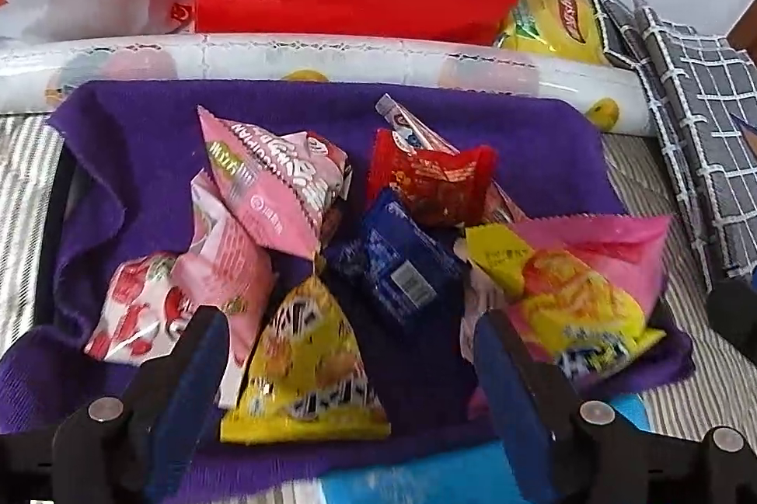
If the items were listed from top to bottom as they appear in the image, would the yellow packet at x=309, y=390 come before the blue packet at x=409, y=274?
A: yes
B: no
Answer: B
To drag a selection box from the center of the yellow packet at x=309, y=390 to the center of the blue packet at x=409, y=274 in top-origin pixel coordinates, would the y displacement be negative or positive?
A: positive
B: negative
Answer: B
